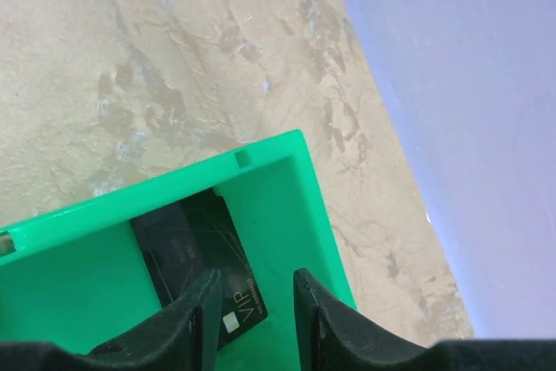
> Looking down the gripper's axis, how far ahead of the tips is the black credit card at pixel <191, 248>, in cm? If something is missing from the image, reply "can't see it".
5.0
